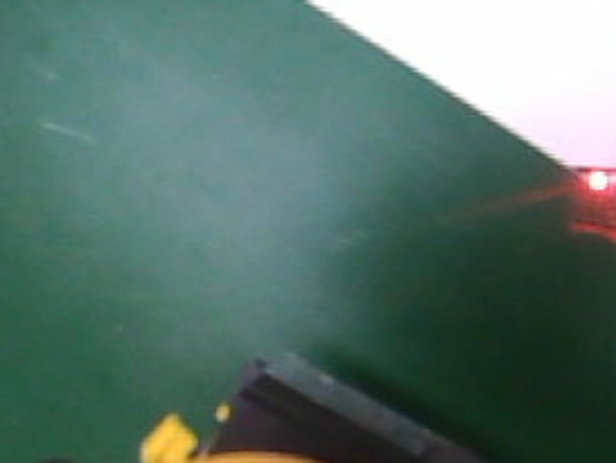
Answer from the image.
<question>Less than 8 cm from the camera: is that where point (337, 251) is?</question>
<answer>no</answer>
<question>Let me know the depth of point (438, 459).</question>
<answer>11.1 cm</answer>
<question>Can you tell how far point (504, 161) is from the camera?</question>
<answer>18.5 cm</answer>
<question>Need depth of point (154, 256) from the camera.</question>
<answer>19.4 cm</answer>
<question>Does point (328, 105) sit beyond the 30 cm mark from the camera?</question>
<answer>no</answer>
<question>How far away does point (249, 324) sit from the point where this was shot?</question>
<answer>19.2 cm</answer>
